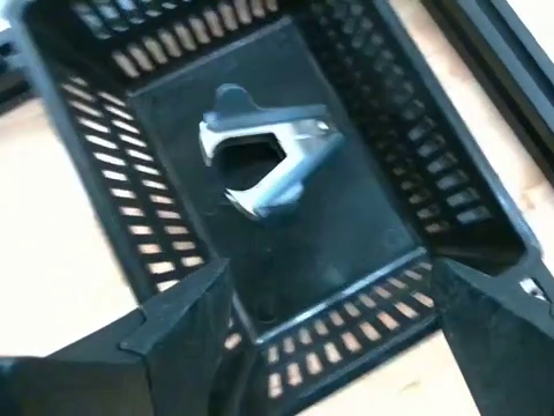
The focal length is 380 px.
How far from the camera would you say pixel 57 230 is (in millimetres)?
176

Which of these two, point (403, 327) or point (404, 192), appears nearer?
point (403, 327)

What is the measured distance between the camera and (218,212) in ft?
0.55

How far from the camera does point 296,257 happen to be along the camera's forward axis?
0.17 m

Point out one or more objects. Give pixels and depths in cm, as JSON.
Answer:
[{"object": "black slotted basket", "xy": [411, 173], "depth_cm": 15.0}]

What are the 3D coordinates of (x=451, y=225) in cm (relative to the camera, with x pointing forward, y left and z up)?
(14.1, -6.8, -0.7)

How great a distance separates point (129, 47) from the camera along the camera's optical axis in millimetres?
161

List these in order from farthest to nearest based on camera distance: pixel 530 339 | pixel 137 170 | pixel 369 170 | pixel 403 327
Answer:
pixel 369 170, pixel 137 170, pixel 403 327, pixel 530 339

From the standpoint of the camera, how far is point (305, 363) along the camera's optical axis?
126mm

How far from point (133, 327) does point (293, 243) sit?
10.4 cm

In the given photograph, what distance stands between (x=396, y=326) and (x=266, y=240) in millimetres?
70

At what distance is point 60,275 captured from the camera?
17.3 centimetres

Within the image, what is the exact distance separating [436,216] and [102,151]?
0.13 meters

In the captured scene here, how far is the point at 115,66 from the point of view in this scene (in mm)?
165

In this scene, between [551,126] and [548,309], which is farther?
[551,126]

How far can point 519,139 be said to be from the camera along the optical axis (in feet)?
0.55

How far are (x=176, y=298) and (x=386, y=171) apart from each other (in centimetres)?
11.7

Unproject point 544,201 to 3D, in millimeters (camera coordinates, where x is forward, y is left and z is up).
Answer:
(163, -123, 3)
